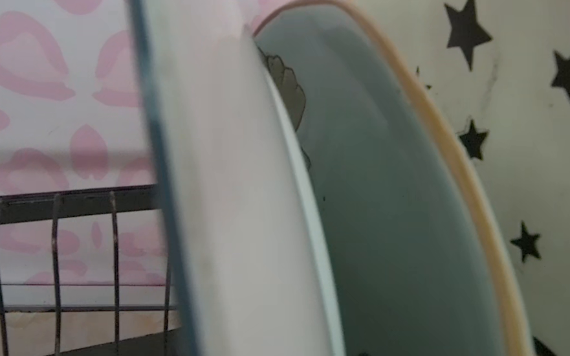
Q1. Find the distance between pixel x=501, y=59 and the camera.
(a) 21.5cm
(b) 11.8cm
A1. b

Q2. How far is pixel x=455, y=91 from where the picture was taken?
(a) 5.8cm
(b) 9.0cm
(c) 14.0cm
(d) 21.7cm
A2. c

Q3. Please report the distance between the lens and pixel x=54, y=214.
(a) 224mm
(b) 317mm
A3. a

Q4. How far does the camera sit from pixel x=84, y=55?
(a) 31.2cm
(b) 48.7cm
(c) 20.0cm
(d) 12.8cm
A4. a

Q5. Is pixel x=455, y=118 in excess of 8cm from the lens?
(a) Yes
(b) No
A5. a

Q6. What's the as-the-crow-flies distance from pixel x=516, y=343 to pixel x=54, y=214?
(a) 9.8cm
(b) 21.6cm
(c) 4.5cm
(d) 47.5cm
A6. b

